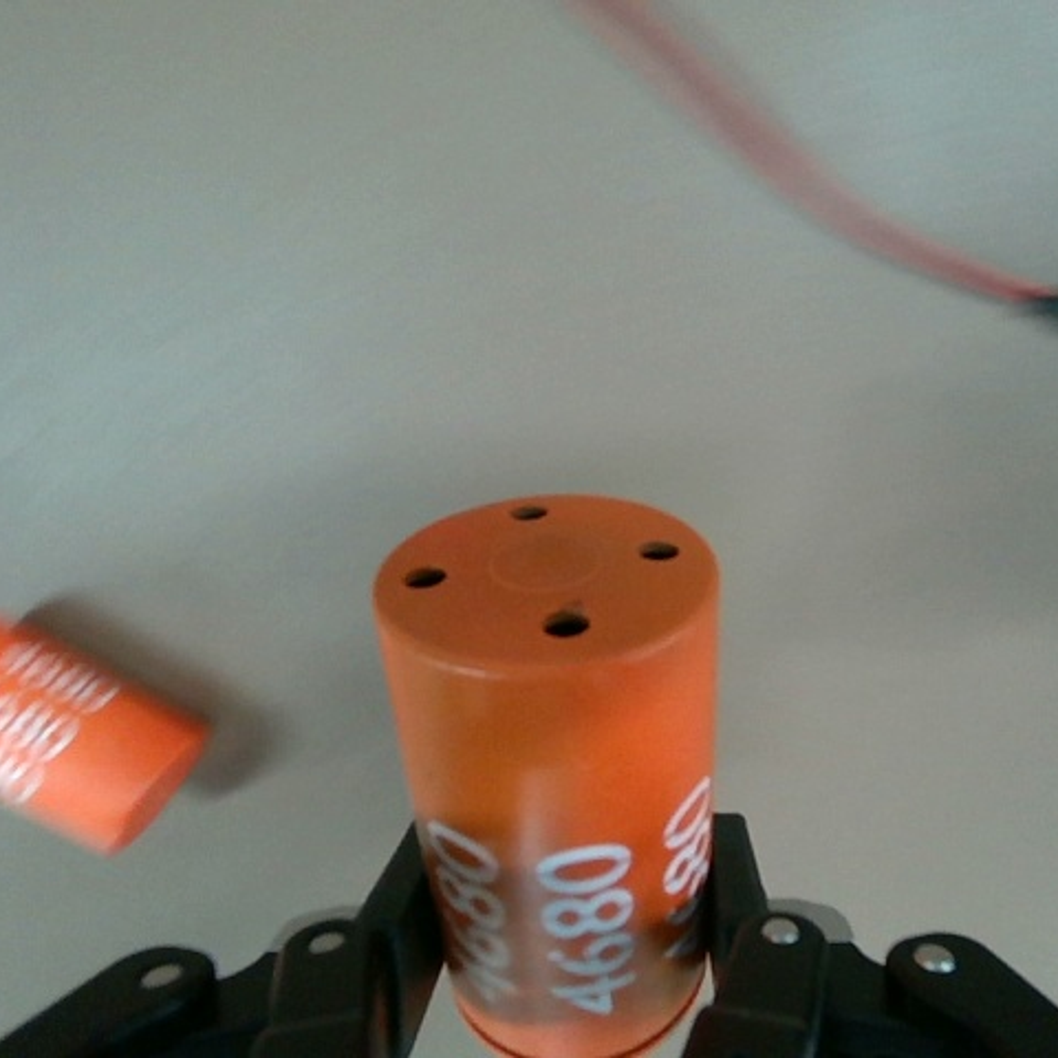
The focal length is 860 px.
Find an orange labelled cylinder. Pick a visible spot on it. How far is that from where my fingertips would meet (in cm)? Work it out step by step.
Where the fingertips would meet: at (579, 861), depth ≈ 16.4 cm
Orange labelled cylinder: at (549, 622), depth ≈ 10.0 cm
Forward = object depth - fingertip depth = 10.0 - 16.4 = -6.4 cm
Right of the fingertips ≈ 0.1 cm
Down from the fingertips ≈ -5.2 cm
Straight-line distance = √(forward² + right² + down²) = √((-6.4)² + 0.1² + (-5.2)²) = 8.2 cm
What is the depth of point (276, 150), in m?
0.250
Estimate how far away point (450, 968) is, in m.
0.134
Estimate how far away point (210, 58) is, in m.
0.243
